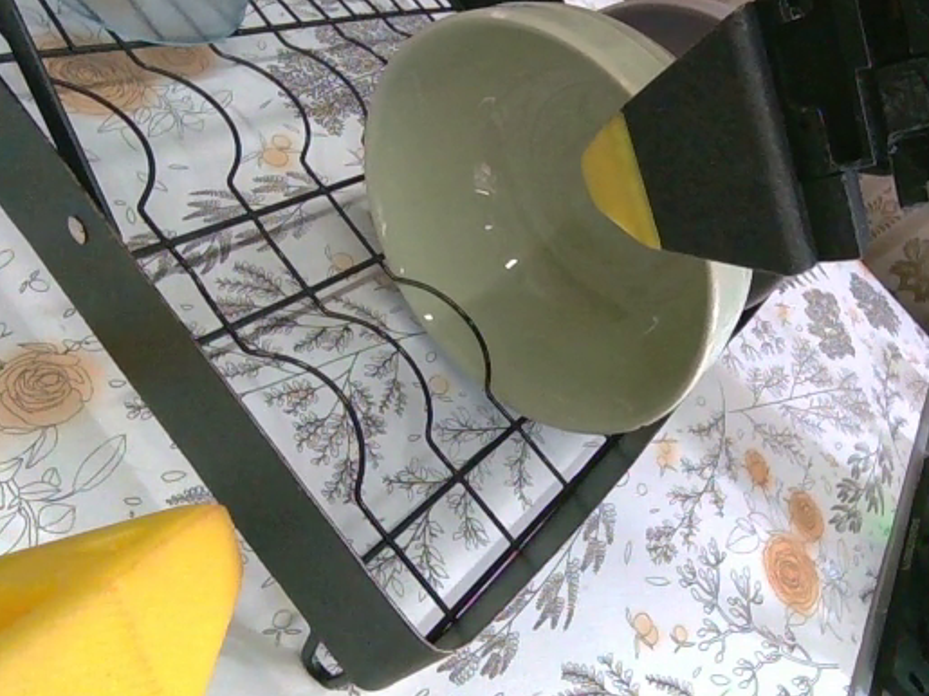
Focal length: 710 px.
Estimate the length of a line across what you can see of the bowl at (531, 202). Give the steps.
Physical size: about 14.5 cm
Edge pixels: (474, 11), (627, 431)
Size in pixels = sqrt((627 - 474)^2 + (431 - 11)^2) = 447 px
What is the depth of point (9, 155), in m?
0.197
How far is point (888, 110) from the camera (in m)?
0.150
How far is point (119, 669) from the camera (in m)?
0.072
